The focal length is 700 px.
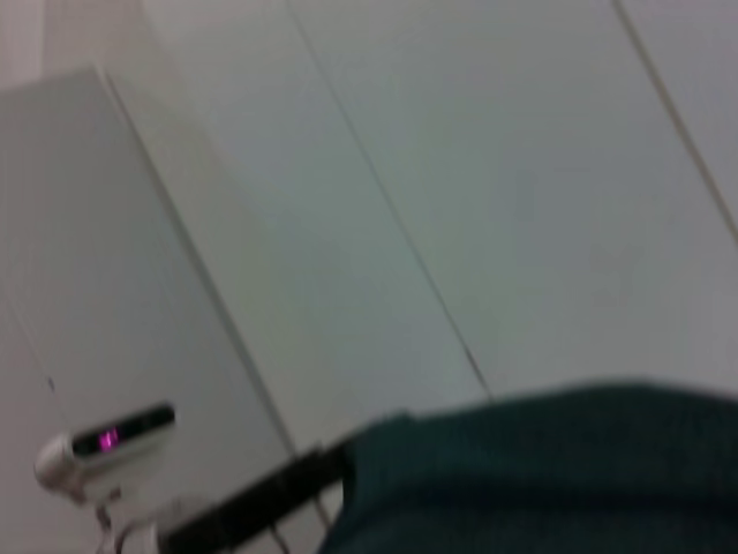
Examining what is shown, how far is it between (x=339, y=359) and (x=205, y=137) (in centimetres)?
40.2

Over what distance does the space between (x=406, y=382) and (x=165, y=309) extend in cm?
61.5

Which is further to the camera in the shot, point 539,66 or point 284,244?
point 284,244

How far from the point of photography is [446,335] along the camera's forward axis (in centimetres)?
79.6

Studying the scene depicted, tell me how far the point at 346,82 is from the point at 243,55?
210 millimetres

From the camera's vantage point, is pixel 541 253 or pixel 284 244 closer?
pixel 541 253

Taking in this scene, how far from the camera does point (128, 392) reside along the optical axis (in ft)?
4.23

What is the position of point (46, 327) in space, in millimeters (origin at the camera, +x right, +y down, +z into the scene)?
(-593, 86, 1266)

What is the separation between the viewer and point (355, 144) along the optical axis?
781 mm

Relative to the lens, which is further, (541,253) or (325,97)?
(325,97)

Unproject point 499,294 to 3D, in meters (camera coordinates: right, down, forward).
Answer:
(0.123, 0.015, 0.697)

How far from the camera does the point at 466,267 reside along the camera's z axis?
2.357 feet

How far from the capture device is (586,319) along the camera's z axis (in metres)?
0.62

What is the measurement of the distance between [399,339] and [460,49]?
0.39 meters

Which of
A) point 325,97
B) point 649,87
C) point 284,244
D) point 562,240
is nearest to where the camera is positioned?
point 649,87

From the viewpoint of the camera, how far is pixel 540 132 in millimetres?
576

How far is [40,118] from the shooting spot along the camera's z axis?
1.33m

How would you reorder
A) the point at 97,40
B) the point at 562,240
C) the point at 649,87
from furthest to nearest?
the point at 97,40, the point at 562,240, the point at 649,87

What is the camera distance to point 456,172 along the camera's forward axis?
673mm

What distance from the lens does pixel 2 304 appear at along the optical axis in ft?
4.11

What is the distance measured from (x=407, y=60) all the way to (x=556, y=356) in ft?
1.03

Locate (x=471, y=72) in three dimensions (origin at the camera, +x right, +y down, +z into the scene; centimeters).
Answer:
(8.2, -18.0, 60.8)

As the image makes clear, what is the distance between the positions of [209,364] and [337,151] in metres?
0.67
